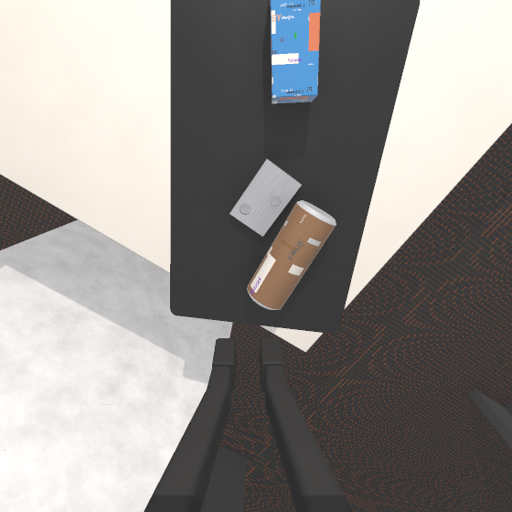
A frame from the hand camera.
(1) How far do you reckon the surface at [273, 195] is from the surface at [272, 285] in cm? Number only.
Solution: 10.9
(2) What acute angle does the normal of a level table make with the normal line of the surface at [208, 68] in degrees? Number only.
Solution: 0
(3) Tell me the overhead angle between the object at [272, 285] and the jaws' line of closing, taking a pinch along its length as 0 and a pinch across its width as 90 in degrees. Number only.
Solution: 63
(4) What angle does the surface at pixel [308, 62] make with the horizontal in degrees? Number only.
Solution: 0
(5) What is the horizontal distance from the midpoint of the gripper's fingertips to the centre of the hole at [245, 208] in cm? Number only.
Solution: 2.3
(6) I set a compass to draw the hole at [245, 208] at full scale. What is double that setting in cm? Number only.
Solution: 1.5
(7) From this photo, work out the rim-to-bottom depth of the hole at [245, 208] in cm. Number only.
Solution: 0.5
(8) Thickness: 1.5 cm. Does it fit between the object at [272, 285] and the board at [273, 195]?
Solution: nope
